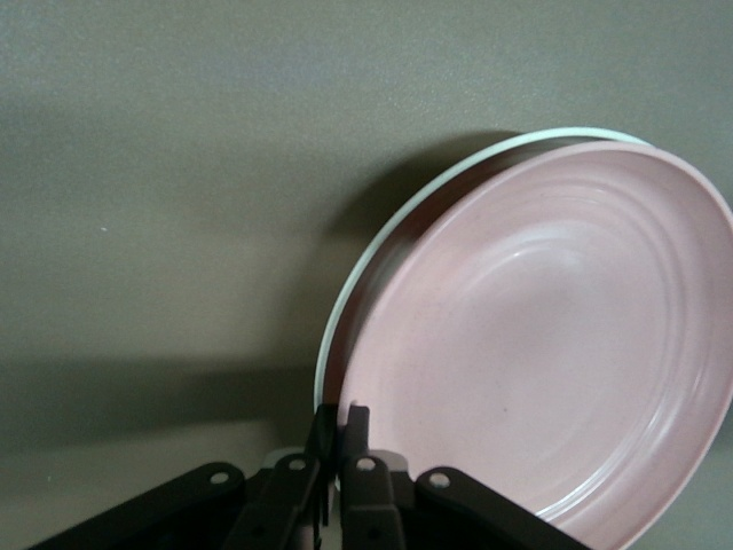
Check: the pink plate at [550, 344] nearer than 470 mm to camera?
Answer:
yes
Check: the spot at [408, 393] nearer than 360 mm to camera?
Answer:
yes
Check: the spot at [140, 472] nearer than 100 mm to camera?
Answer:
no
